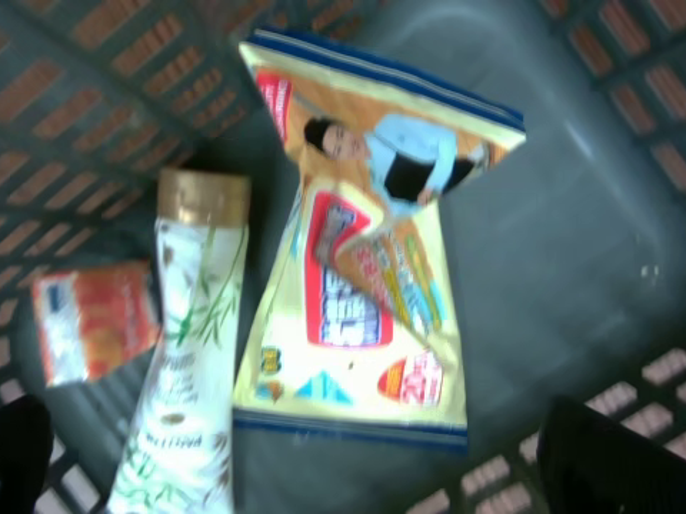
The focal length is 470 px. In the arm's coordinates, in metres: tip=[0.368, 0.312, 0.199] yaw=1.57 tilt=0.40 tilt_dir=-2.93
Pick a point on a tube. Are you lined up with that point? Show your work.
Tube: pixel (175, 464)
Where the gripper would land: (310, 308)
Error right in the picture ≈ -0.075 m
Error up in the picture ≈ -0.092 m
Picture right, in the arm's axes = (cos(yaw), sin(yaw)) = (cos(1.57), sin(1.57)) = (0.001, 1.000)
Picture up, in the arm's axes = (-sin(yaw), cos(yaw)) = (-1.000, 0.001)
Move = error right * picture right + error up * picture up = -0.075 * (0.001, 1.000) + (-0.092) * (-1.000, 0.001) = (0.092, -0.075) m
New position = tip + move = (0.368, 0.312) + (0.092, -0.075) = (0.460, 0.237) m
Distance to move = sqrt(0.092^2 + (-0.075)^2) = 0.119 m
Lined up (within 0.02 m)? 0.119 >= 0.02, so no
